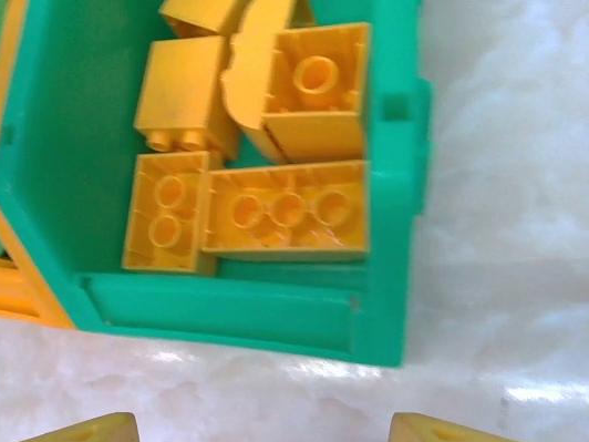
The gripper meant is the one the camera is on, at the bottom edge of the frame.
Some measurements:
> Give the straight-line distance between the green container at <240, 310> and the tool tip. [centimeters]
I estimate 5 cm.
